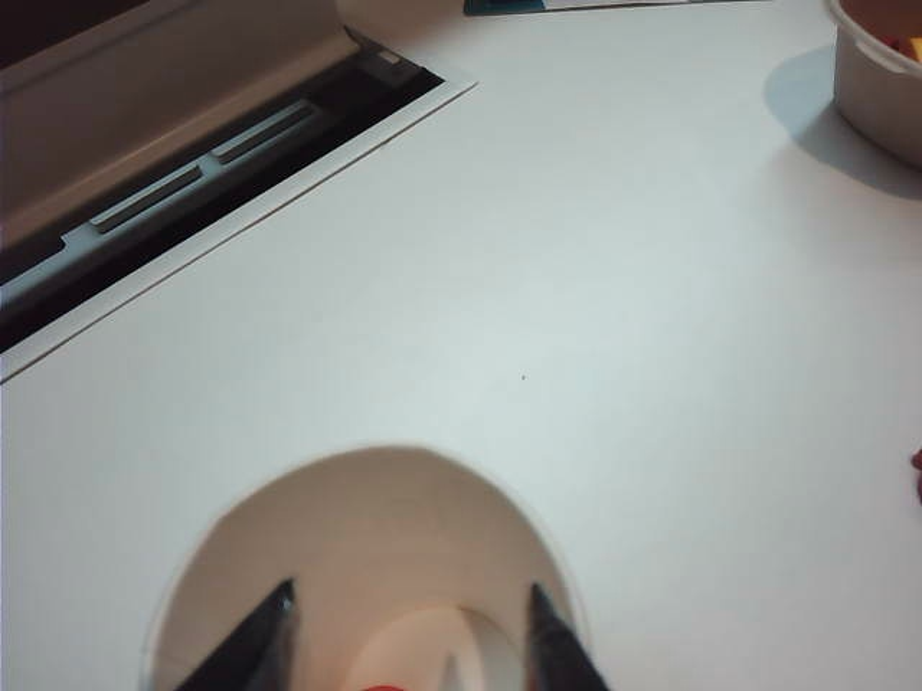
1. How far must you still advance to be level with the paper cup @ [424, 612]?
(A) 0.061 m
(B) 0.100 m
A
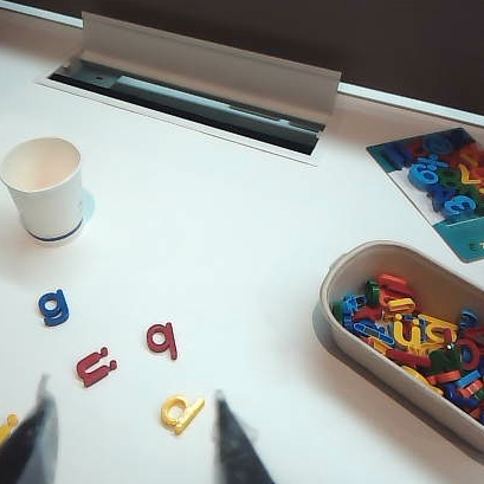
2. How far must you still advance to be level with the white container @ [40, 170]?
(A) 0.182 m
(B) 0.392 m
B
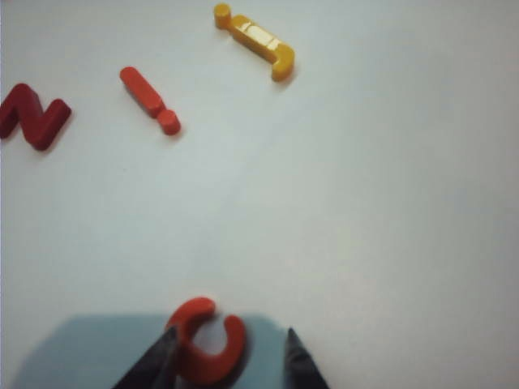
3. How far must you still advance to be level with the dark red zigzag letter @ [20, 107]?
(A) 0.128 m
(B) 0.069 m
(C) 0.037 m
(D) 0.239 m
B
